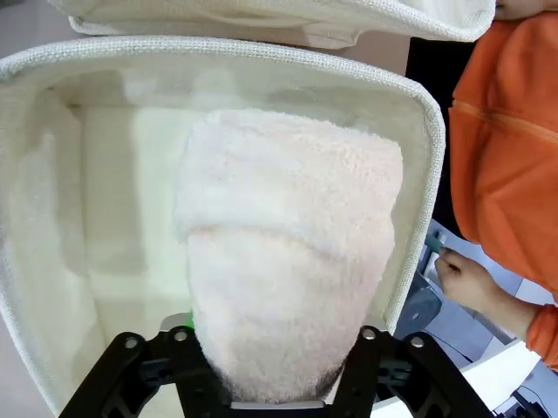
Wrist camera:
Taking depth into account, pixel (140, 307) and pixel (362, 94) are 0.243 meters apart.
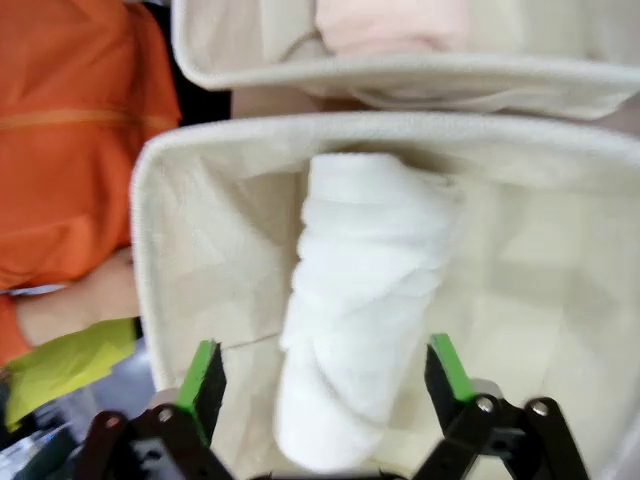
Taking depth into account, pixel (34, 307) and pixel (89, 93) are 0.250 meters apart.
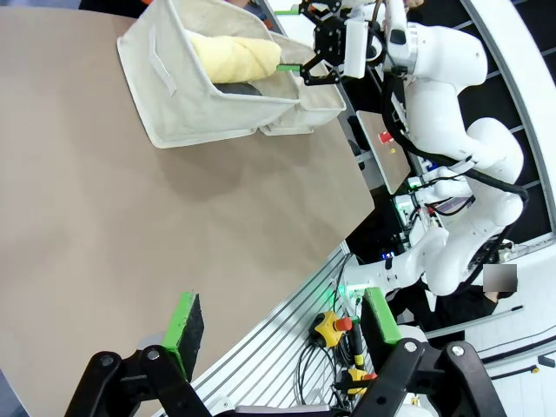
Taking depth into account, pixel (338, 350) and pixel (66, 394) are 0.817 meters apart.
